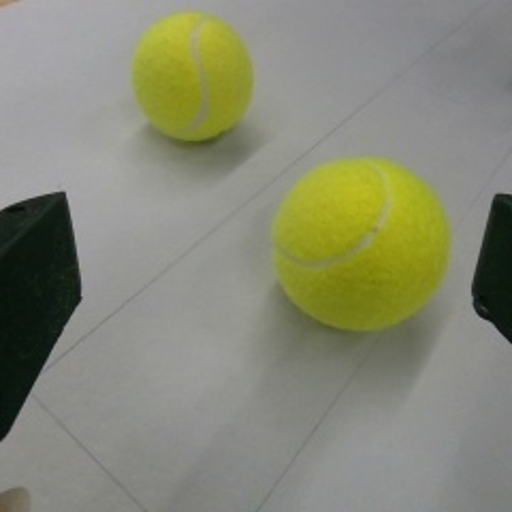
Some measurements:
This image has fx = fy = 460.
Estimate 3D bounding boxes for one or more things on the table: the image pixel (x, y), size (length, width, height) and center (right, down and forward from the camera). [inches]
1. yellow tennis ball: [361, 244]; [2.3, 1.7, 2.4]; [1.4, 0.1, 6.8] in

